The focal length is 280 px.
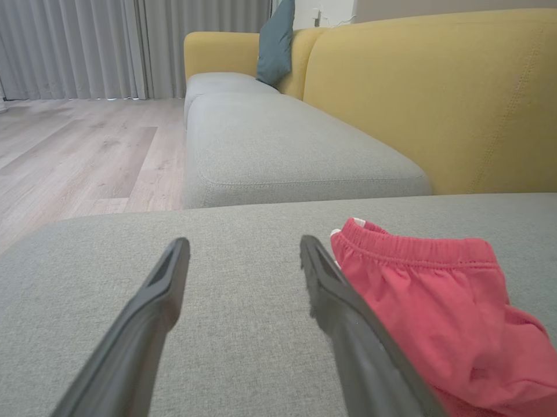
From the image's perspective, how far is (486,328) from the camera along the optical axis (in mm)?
159

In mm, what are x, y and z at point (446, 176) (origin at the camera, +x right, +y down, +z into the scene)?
(392, -75, 715)

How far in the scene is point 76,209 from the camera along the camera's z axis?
1.012 m

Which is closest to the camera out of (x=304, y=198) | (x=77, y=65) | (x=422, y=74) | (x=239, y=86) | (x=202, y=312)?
(x=202, y=312)

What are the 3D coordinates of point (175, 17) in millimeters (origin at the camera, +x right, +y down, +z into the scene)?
(-1104, -2064, 2973)

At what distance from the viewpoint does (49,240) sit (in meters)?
0.311

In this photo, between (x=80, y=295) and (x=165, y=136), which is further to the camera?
(x=165, y=136)

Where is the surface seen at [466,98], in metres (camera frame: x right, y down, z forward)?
(0.404, -0.238, 0.662)

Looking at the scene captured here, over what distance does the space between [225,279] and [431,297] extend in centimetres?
16.7

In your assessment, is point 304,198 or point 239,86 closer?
point 304,198

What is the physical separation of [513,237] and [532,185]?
42.4 cm

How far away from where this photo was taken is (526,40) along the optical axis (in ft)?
1.857

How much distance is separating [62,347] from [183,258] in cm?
18.7

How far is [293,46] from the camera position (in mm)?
1657

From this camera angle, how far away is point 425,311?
0.561 ft

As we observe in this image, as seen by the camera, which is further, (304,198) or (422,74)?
(422,74)

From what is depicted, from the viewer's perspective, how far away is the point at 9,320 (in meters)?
0.204

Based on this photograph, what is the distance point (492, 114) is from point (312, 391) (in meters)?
0.668

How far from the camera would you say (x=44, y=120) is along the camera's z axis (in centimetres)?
213.9

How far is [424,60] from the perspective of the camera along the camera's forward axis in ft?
2.534

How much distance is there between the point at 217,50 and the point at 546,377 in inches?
110.63

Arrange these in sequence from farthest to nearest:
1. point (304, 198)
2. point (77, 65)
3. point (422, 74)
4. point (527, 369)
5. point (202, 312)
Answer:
1. point (77, 65)
2. point (422, 74)
3. point (304, 198)
4. point (202, 312)
5. point (527, 369)

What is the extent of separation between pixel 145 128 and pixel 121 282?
7.069 ft
